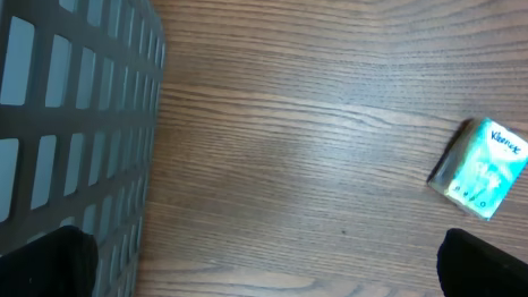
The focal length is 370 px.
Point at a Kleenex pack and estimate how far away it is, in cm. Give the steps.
Pixel: (487, 157)
Edge pixels: (457, 204), (506, 129)
Size in pixels = √((506 - 457)² + (204 - 129)²) = 90 px
Actual size ≈ 7.6 cm
Distance = focal length · actual size / size in pixels = 370 · 7.6 / 90 = 31.2 cm
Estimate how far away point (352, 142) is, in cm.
33.8
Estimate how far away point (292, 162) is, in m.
0.34
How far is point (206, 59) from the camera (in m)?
0.34
